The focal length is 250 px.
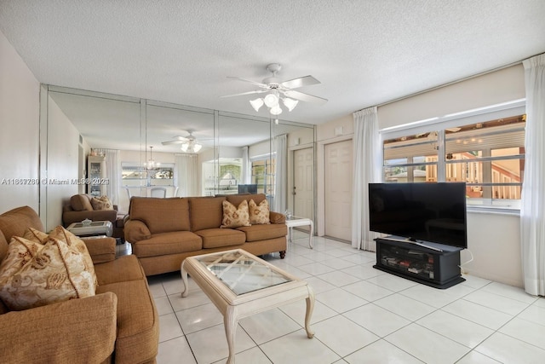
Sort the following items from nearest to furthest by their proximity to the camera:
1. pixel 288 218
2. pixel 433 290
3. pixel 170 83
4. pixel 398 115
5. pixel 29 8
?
1. pixel 29 8
2. pixel 433 290
3. pixel 170 83
4. pixel 398 115
5. pixel 288 218

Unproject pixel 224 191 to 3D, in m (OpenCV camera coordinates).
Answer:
(-0.89, 0.17, 4.60)

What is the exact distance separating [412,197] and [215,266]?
8.44 ft

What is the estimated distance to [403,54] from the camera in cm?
254

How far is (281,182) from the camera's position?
18.0ft

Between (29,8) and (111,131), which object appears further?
(111,131)

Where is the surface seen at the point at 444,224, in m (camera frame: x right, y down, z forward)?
(1.98, 0.49, 2.87)

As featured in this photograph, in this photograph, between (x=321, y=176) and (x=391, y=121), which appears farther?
(x=321, y=176)

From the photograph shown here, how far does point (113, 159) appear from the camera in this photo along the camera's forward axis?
12.9ft

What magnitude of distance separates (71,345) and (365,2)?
8.46 ft

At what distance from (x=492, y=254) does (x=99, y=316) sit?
3.92 meters

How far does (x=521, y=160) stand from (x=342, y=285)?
2.52m

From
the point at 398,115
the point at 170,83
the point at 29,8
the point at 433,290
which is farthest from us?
the point at 398,115

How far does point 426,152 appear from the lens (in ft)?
12.2

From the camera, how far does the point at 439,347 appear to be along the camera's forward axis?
179 cm

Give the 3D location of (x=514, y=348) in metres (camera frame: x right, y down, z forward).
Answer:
(1.74, 1.20, 1.79)

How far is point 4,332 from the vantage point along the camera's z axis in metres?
0.90

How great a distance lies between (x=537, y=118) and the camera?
101 inches

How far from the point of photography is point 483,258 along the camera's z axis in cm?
307

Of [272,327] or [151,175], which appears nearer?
[272,327]

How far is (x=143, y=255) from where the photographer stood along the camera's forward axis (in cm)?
287

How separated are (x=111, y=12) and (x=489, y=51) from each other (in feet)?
11.3

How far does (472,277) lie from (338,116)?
328 centimetres
